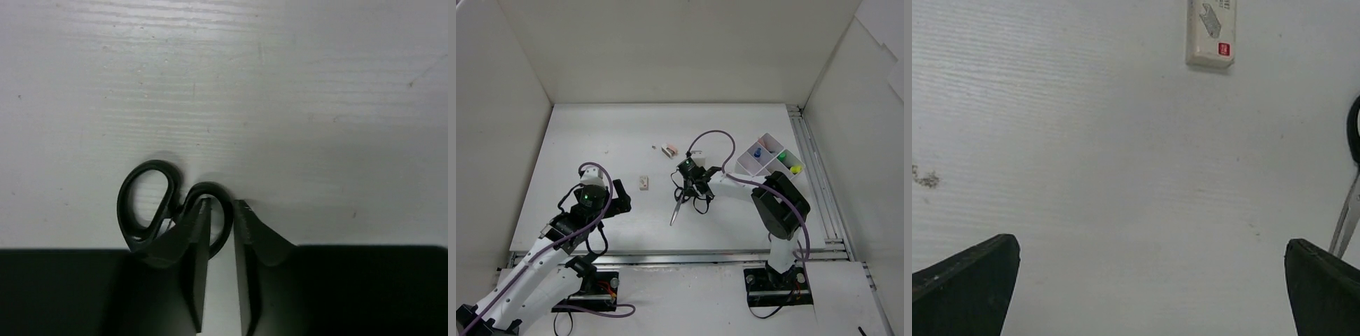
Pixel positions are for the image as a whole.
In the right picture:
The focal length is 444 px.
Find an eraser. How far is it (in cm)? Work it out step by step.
Location: (1212, 24)
Edge pixels: (1187, 23), (1234, 24)
Span in the image = √((1234 - 1187)² + (24 - 23)²) = 47 px
Actual span ≈ 3.2 cm
Distance = focal length × actual span / span in the image = 444 × 3.2 / 47 = 30.2 cm
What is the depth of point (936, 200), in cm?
25.5
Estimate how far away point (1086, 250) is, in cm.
27.8
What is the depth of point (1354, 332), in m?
0.10
